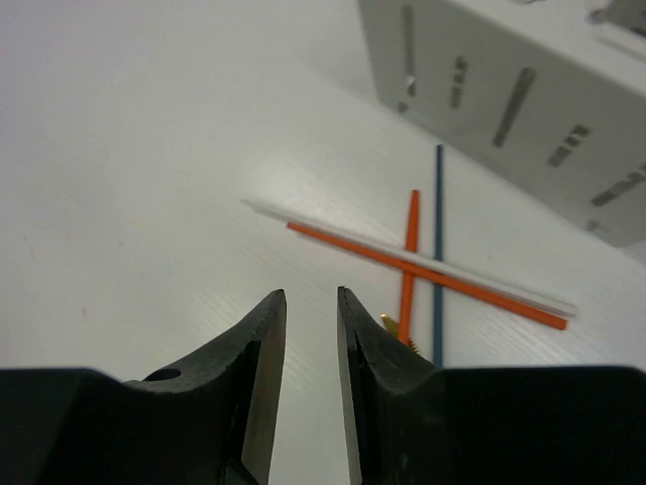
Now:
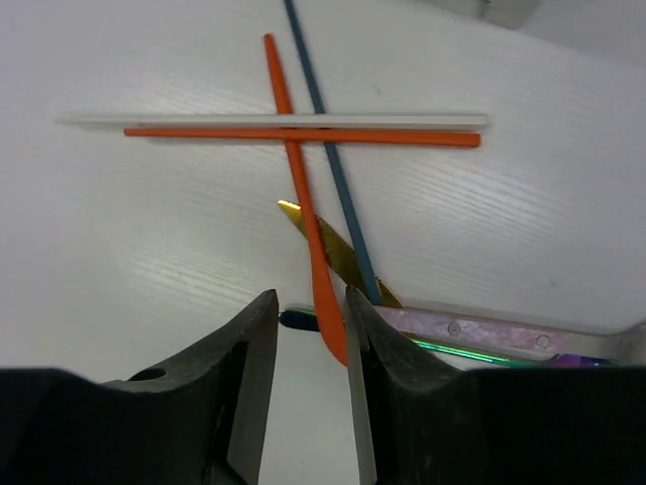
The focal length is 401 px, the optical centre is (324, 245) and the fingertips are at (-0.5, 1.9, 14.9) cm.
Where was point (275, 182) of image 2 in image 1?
[384, 299]
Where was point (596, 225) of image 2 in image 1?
out of view
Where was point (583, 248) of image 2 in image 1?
out of view
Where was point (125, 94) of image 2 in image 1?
[294, 197]
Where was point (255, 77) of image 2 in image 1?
[396, 217]
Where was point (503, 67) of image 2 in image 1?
[601, 274]
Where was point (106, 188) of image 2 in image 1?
[255, 258]
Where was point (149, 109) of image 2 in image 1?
[309, 213]
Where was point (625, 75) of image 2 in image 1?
out of view
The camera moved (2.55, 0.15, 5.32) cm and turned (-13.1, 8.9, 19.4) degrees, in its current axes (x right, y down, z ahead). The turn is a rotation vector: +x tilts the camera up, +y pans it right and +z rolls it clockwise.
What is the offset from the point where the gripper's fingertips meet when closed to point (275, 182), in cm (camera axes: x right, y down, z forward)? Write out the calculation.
Match in image 1: (384, 299)
Lens distortion: small
Without the rotation = (384, 299) rotated by (13.1, -8.9, -19.4) degrees = (321, 196)
Parallax in x = 321 - 275 = 46 px
Pixels from centre = 321 - 324 = -3 px
Depth = (focal length * move right - pixels from centre * move ahead) / parallax = (401 * 2.55 - (-3) * 5.32) / 46 = (1022.55 - (-15.96)) / 46 = 1038.51 / 46 = 22.6 cm
Right of the camera = (x - centre x) * depth / focal length = (275 - 324) * 22.6 / 401 = -2.8 cm
Down from the camera = (y - centre y) * depth / focal length = (182 - 245) * 22.6 / 401 = -3.6 cm
Offset = (right, down, depth) - fingertips = (-2.8, -3.6, 22.6) - (-0.5, 1.9, 14.9) = (-2.3, -5.5, 7.7) cm
Is that point where the fingertips would close? no
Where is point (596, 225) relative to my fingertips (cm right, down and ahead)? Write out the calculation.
Match in image 1: out of view, so can't triangulate
Depth ~ 20.9 cm
Right of the camera ~ 14.4 cm
Down from the camera ~ -1.0 cm
Offset = (right, down, depth) - fingertips = (14.4, -1.0, 20.9) - (-0.5, 1.9, 14.9) = (14.9, -2.9, 6.0) cm
Is that point where the fingertips would close? no
